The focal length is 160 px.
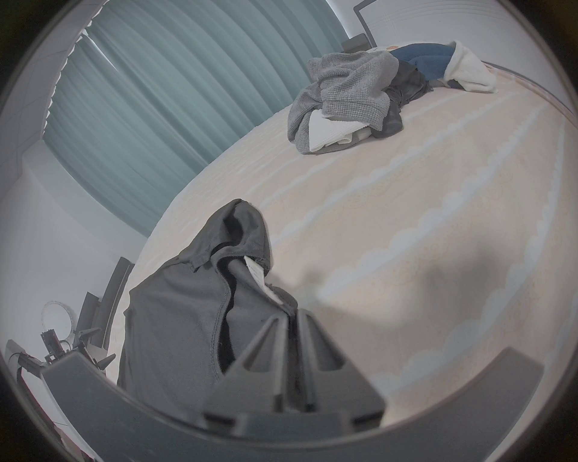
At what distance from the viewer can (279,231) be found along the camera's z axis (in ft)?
0.554

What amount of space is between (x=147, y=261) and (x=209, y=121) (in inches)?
47.55

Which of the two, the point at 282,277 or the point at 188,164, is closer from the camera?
the point at 282,277

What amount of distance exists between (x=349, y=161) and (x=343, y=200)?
0.069 meters

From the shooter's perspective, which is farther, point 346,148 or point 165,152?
point 165,152

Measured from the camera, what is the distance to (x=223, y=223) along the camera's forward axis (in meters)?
0.192

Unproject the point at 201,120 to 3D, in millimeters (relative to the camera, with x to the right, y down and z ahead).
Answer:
(-744, -944, 1049)

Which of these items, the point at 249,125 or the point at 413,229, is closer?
the point at 413,229

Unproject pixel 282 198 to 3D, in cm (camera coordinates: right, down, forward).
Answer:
(-0.7, -4.3, 20.2)

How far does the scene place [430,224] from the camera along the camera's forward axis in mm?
88

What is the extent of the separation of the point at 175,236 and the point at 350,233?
19.07 inches

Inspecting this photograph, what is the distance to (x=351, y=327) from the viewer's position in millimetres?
84

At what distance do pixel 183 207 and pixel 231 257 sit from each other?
1.984 ft

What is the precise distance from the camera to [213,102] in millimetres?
964

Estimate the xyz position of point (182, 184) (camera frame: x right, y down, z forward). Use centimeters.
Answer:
(-114.7, -50.1, 144.4)

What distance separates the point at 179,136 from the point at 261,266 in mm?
1622

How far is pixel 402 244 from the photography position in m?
0.094

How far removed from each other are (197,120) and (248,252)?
1508 mm

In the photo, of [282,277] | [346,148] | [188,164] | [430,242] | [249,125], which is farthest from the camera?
[188,164]

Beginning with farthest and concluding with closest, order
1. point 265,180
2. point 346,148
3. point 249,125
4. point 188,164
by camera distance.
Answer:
point 188,164 > point 249,125 > point 265,180 > point 346,148

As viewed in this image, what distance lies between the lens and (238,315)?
0.408ft

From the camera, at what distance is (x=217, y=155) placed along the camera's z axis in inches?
51.19

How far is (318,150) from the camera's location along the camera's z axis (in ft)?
0.710
